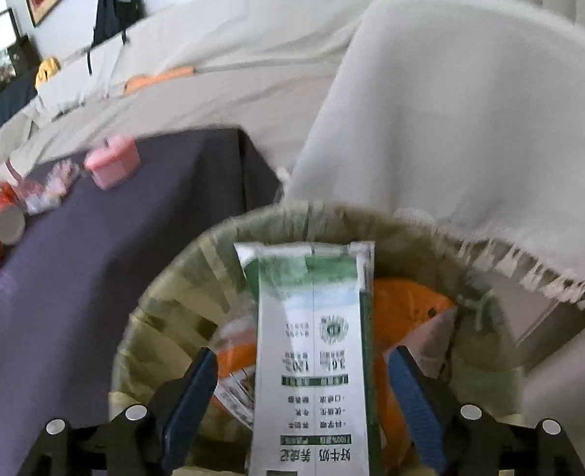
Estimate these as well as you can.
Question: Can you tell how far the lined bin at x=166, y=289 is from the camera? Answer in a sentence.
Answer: In camera coordinates, the lined bin at x=166, y=289 has a depth of 17.2 cm.

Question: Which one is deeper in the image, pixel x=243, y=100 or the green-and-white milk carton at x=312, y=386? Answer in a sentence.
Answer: Of the green-and-white milk carton at x=312, y=386 and pixel x=243, y=100, the one farther from the camera is pixel x=243, y=100.

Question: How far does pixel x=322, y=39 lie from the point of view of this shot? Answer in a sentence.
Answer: Pixel x=322, y=39 appears at a camera distance of 69.5 cm.

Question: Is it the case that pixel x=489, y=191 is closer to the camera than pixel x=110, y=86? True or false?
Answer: true

